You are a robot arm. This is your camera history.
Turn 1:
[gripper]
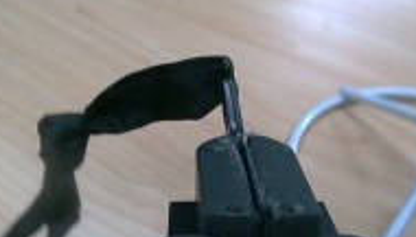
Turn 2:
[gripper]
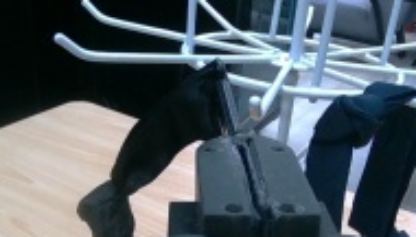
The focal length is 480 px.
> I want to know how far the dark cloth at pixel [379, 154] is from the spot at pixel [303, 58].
5.7 cm
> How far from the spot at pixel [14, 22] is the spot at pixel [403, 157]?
133.0 cm
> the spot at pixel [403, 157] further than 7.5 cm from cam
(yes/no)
Yes
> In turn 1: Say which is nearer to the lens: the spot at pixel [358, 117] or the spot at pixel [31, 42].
The spot at pixel [358, 117]
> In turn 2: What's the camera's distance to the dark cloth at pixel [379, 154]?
19.2 cm
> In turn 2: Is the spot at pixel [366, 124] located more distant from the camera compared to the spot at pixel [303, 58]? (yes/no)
No
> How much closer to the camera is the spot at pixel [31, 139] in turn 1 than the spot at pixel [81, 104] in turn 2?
44.5 cm
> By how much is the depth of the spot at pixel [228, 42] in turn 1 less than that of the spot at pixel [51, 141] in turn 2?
25.2 cm
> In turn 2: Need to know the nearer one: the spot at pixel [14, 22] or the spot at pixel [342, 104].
The spot at pixel [342, 104]
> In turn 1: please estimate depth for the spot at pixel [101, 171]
21.4 cm
